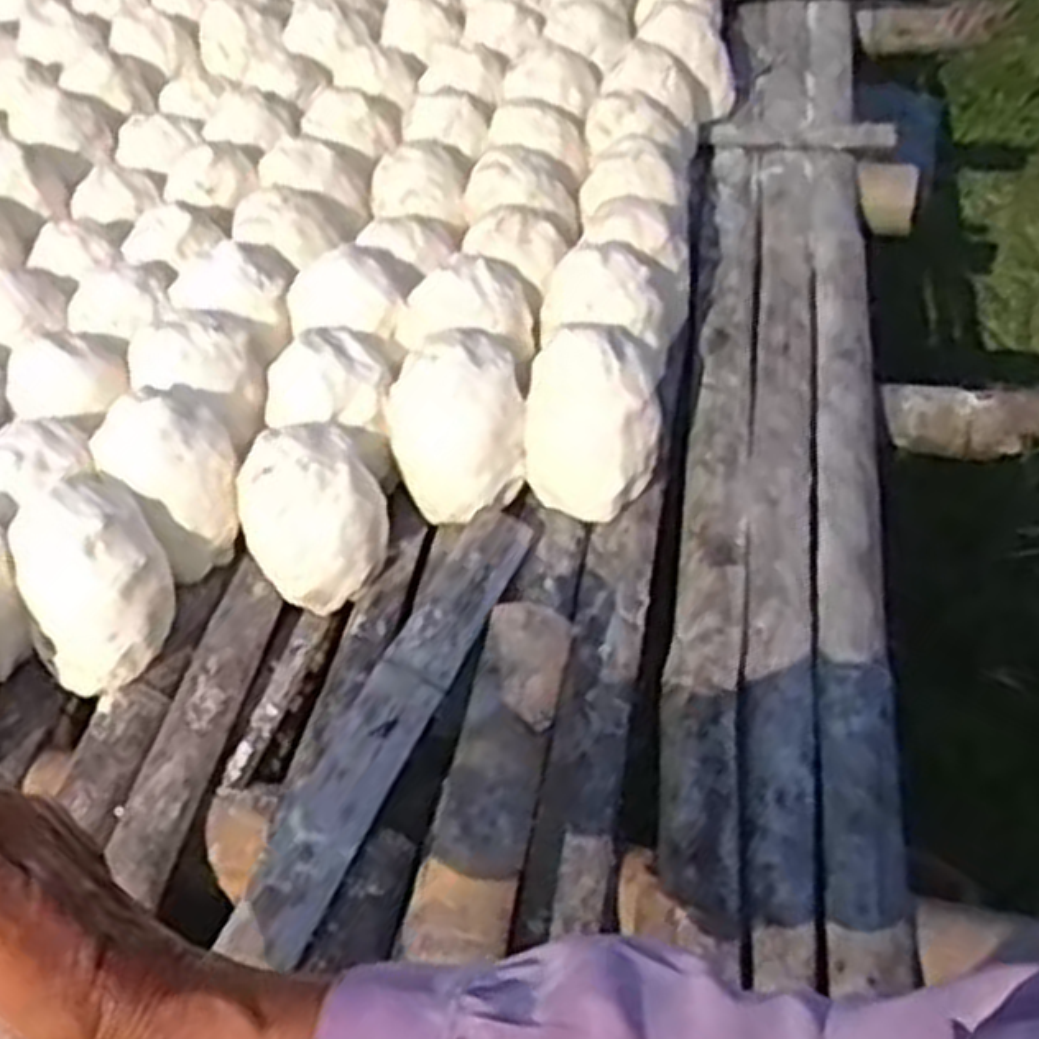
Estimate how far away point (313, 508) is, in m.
0.754
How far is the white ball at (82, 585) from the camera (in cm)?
74.3
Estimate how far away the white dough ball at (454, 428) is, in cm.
81.4
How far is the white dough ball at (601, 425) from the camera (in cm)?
81.0
